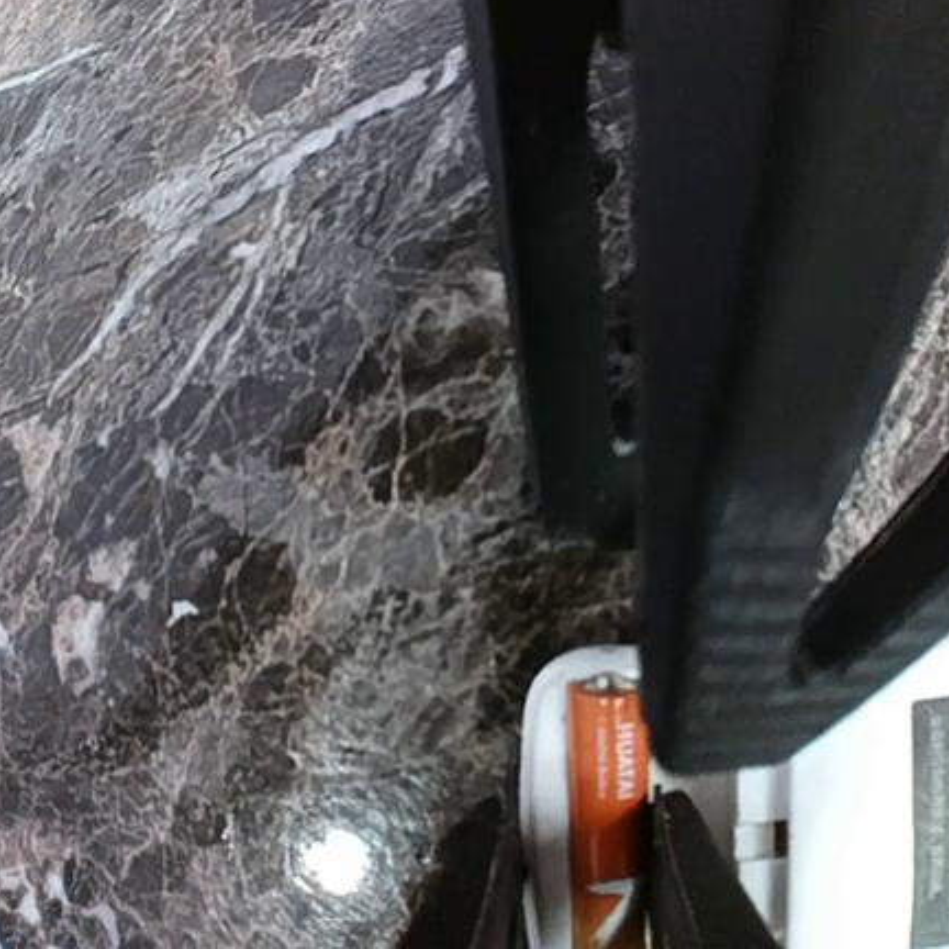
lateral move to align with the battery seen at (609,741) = 0.3 centimeters to the right.
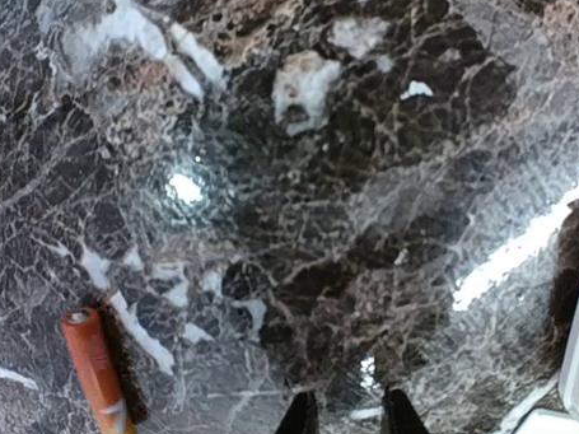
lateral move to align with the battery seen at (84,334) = 6.5 centimeters to the left.
